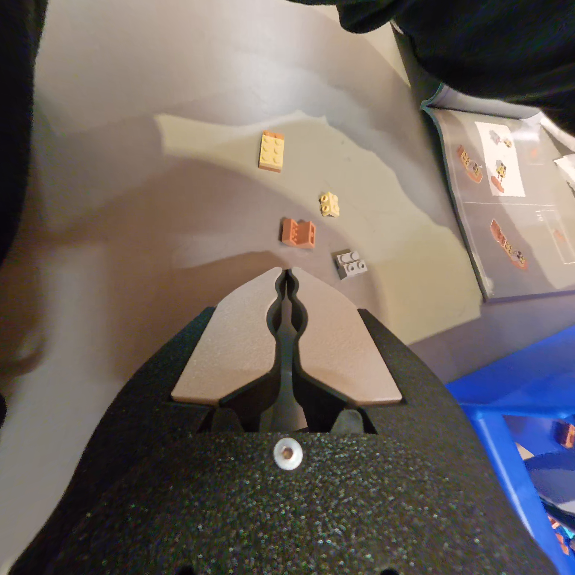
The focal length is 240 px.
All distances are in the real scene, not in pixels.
A straight line from the spot at column 165, row 269 to the spot at column 112, row 88 would be 13.4 centimetres long.
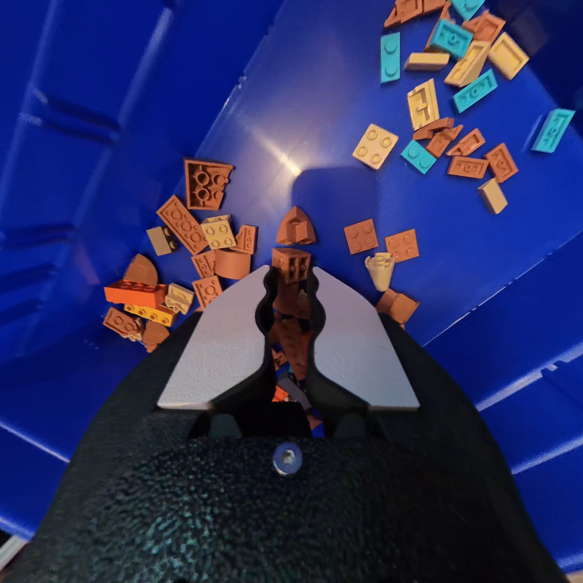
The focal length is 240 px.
A straight line from the spot at column 223, row 63 to the spot at column 121, row 264 would be 11.9 centimetres long.
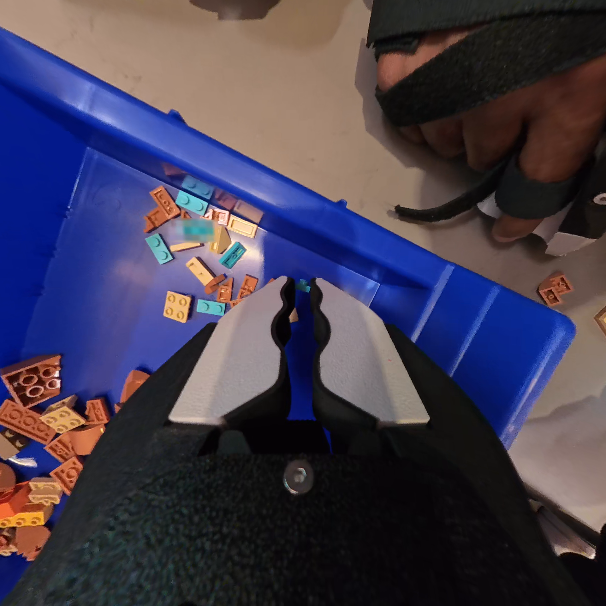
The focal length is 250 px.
A straight line from the spot at column 110, row 130 to the spot at column 66, row 342 would be 12.4 centimetres long.
